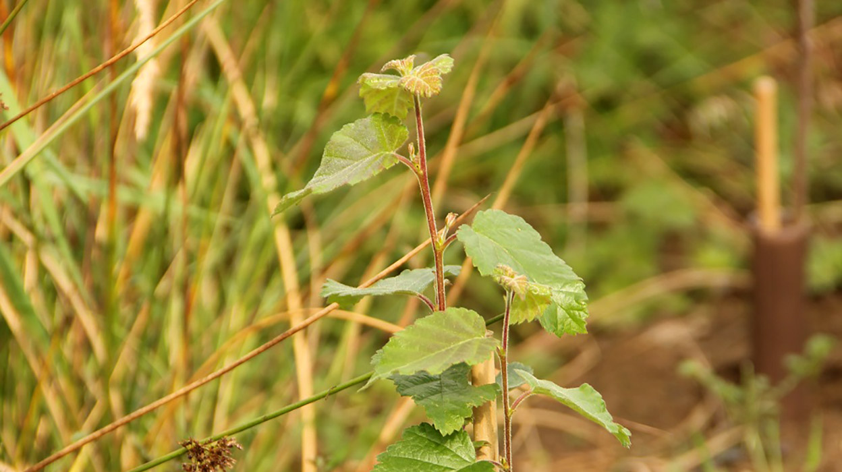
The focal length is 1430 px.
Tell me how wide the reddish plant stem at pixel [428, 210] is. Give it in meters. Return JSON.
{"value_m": 0.004}
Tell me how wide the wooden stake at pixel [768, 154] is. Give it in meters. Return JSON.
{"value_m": 0.018}
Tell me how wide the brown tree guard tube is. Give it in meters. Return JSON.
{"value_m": 0.044}
